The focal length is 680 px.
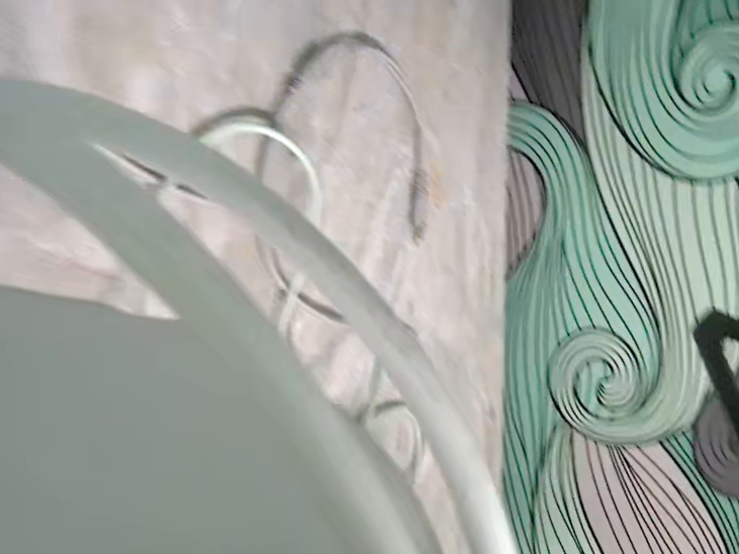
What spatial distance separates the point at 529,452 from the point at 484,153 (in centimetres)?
34.3

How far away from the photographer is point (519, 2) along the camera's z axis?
0.711 meters

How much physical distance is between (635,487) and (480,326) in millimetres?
256

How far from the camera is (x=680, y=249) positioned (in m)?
0.652

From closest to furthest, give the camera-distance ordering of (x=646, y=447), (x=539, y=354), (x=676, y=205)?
(x=676, y=205) → (x=646, y=447) → (x=539, y=354)

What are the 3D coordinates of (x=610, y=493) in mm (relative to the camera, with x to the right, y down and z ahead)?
(264, 220, 725)

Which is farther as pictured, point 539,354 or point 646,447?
point 539,354

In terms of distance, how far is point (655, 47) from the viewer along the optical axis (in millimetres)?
640

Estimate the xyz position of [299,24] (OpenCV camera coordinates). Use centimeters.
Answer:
(-3.8, -13.6, 39.2)

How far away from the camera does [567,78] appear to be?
2.278 ft

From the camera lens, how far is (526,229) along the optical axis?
741 millimetres

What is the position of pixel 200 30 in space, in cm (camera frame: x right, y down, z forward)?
(-8.0, -11.1, 33.4)

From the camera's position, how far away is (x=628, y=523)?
0.718 meters

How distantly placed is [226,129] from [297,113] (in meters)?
0.074

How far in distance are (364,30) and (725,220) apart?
1.324 ft

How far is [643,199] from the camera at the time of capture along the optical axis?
0.666 meters

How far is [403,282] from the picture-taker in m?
0.512

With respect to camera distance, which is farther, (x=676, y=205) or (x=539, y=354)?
(x=539, y=354)

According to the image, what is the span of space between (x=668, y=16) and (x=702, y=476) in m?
0.431

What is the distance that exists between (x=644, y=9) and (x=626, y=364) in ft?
1.110

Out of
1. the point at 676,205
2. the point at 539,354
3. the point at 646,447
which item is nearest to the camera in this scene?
the point at 676,205

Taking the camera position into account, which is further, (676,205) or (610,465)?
(610,465)

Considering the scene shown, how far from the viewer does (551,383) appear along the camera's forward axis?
0.747 m
